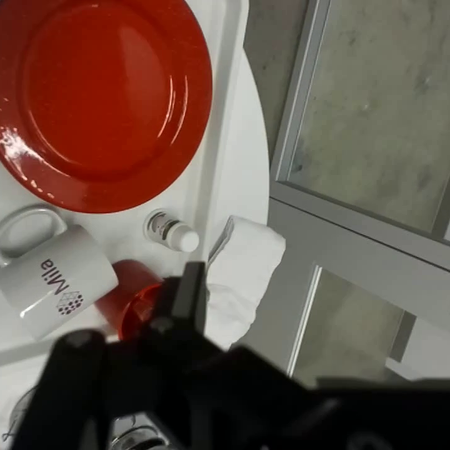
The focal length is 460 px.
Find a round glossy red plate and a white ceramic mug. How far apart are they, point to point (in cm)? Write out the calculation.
Round glossy red plate: at (93, 67), depth ≈ 46.1 cm
White ceramic mug: at (54, 280), depth ≈ 43.5 cm
Gap in the image plane ≈ 21.3 cm
Depth gap = 46.1 - 43.5 = 2.6 cm
Straight-line distance = √(gap in the image plane² + depth gap²) = √(21.3² + 2.6²) = 21.5 cm
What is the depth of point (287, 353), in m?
1.825
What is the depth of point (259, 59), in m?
1.683
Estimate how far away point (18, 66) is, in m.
0.412
